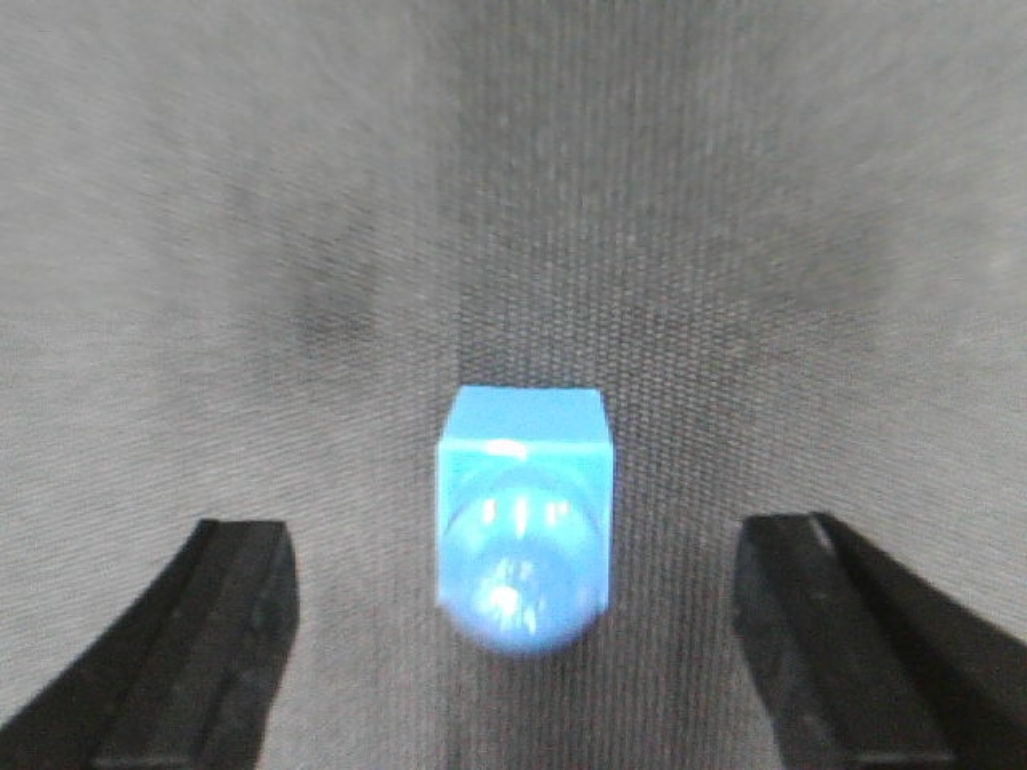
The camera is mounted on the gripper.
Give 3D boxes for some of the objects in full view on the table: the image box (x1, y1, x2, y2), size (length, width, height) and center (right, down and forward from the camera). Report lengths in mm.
1. blue plastic block: [436, 387, 615, 654], [30, 28, 53], [2, 20, 142] mm

